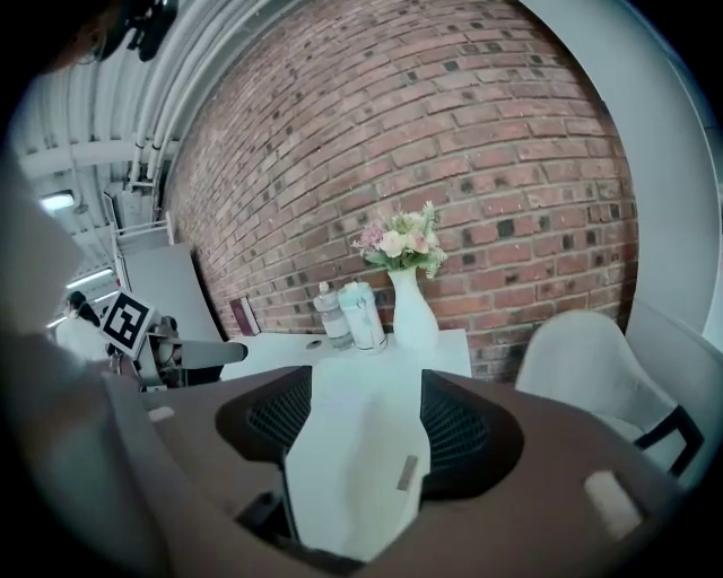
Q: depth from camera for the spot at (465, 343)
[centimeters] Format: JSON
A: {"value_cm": 34.3}
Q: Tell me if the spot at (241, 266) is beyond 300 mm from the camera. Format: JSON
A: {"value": true}
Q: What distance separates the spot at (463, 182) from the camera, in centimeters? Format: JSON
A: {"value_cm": 32.7}
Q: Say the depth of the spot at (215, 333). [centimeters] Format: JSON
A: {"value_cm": 99.8}
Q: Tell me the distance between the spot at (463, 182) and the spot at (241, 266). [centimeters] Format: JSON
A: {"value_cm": 96.9}
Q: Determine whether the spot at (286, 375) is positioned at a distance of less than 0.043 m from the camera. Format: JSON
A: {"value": false}
